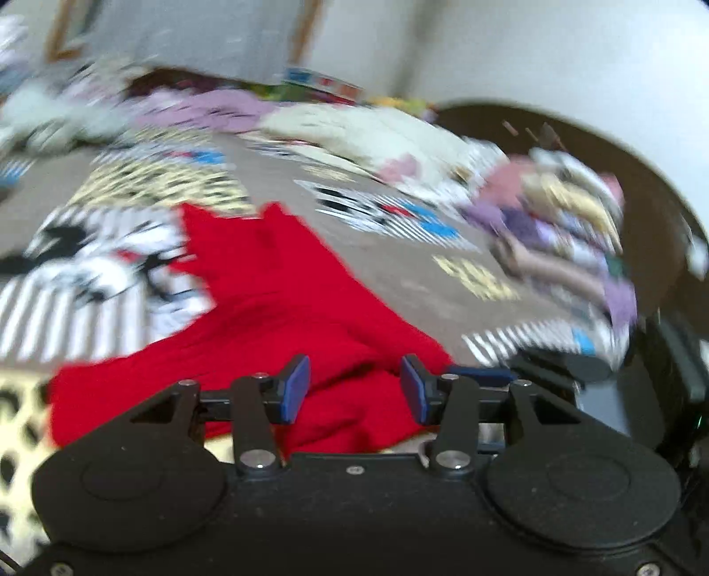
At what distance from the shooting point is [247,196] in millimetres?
553

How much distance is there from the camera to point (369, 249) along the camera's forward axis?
20.15 inches

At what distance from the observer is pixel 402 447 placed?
8.55 inches

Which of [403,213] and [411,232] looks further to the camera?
[403,213]

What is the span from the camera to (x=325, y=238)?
1.616 ft

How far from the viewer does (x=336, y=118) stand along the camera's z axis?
1.151 metres

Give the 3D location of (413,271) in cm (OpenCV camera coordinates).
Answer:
(8.5, -2.0, 48.8)

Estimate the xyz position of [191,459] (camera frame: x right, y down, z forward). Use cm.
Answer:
(-3.3, 3.5, 5.4)

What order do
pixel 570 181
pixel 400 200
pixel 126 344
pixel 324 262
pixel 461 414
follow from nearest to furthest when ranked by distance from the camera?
pixel 461 414 → pixel 126 344 → pixel 324 262 → pixel 570 181 → pixel 400 200

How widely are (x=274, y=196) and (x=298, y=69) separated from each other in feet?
4.777

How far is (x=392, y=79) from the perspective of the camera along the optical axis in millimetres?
1909

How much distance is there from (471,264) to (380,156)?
0.612 metres

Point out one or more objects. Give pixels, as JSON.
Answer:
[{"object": "red sweater", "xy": [288, 288]}]

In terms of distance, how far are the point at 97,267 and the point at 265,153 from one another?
856mm

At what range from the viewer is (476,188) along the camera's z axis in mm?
1241

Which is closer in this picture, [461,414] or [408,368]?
[461,414]

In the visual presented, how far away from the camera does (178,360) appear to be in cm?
18.7

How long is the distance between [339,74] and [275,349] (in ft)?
6.646
